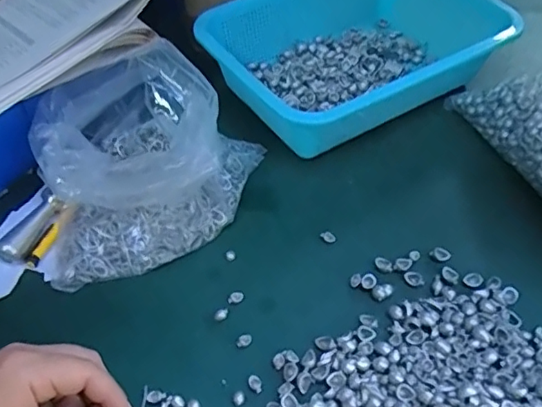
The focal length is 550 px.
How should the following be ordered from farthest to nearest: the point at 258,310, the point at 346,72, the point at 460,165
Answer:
the point at 346,72, the point at 460,165, the point at 258,310

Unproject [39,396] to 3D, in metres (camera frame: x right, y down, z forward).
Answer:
(-0.130, 0.109, 0.302)

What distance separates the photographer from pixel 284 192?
469 millimetres

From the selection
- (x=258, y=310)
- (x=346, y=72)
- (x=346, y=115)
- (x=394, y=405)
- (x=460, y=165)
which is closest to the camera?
(x=394, y=405)

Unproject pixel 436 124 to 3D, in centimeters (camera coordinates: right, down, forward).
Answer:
(15.5, -7.5, 52.7)

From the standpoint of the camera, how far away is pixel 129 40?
43.7cm

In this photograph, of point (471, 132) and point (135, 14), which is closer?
point (135, 14)

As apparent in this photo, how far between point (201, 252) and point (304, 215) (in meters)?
0.089

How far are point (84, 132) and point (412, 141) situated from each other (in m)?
0.297

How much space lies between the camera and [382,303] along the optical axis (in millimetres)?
395

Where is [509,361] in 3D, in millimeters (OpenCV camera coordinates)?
(153, 102, 362)

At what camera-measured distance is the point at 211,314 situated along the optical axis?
39.0cm

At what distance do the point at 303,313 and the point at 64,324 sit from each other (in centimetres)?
17.3

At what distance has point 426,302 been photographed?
1.290ft

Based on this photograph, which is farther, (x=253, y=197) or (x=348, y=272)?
(x=253, y=197)

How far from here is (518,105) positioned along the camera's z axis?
18.31 inches

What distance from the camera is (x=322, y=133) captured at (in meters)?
0.458

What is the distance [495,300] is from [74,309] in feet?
0.990

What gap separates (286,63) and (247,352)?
1.010 feet

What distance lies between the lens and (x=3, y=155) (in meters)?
0.466

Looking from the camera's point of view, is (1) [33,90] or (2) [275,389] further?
(1) [33,90]

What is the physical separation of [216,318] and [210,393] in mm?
54

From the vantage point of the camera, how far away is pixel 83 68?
42.3cm
